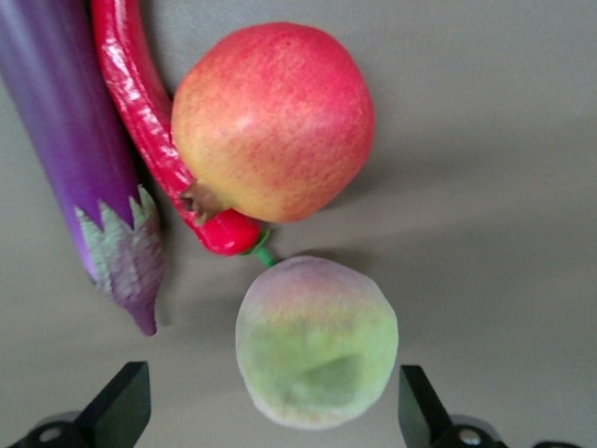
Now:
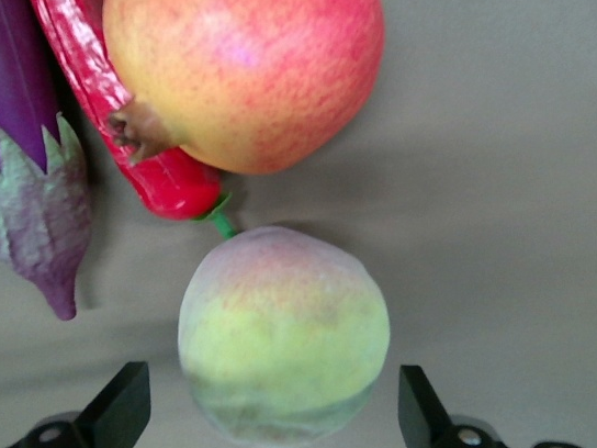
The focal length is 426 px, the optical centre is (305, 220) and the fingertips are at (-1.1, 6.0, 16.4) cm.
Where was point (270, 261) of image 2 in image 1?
[300, 287]
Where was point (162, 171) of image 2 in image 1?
[217, 222]
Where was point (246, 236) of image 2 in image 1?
[282, 267]
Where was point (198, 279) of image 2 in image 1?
[247, 302]
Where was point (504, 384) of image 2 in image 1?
[510, 376]
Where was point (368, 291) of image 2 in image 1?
[377, 306]
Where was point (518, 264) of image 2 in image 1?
[517, 270]
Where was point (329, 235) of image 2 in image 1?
[349, 258]
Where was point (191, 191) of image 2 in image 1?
[238, 234]
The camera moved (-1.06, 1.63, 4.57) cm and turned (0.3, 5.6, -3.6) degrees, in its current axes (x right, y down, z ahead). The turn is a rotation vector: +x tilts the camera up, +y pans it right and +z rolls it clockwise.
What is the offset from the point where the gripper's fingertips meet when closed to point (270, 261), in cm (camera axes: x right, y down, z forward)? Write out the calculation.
Same point in image 1: (300, 287)
Lens distortion: small
Without the rotation = (300, 287) rotated by (-0.3, -5.6, 3.6) degrees = (254, 288)
Disparity in y = 288 - 261 = 27 px
Pixels from centre = 288 - 220 = 68 px
Depth = (focal length * move down - pixels from centre * move ahead) / disparity = (426 * 1.63 - 68 * 4.57) / 27 = (694.38 - 310.76) / 27 = 383.62 / 27 = 14.2 cm
Right of the camera = (x - centre x) * depth / focal length = (270 - 305) * 14.2 / 426 = -1.2 cm
Down from the camera = (y - centre y) * depth / focal length = (261 - 220) * 14.2 / 426 = 1.4 cm
From the fingertips = (right, down, depth) - fingertips = (-1.2, 1.4, 14.2) - (-1.1, 6.0, 16.4) = (-0.1, -4.6, -2.2) cm
Between the fingers? no
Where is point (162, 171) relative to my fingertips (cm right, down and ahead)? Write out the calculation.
Same point in image 1: (217, 222)
Lens distortion: small
Without the rotation = (217, 222) rotated by (-0.3, -5.6, 3.6) degrees = (173, 217)
Disparity in y = 217 - 171 = 46 px
Pixels from centre = 217 - 220 = -3 px
Depth = (focal length * move down - pixels from centre * move ahead) / disparity = (426 * 1.63 - (-3) * 4.57) / 46 = (694.38 - (-13.71)) / 46 = 708.09 / 46 = 15.4 cm
Right of the camera = (x - centre x) * depth / focal length = (162 - 305) * 15.4 / 426 = -5.2 cm
Down from the camera = (y - centre y) * depth / focal length = (171 - 220) * 15.4 / 426 = -1.8 cm
From the fingertips = (right, down, depth) - fingertips = (-5.2, -1.8, 15.4) - (-1.1, 6.0, 16.4) = (-4.1, -7.8, -1.0) cm
Between the fingers? no
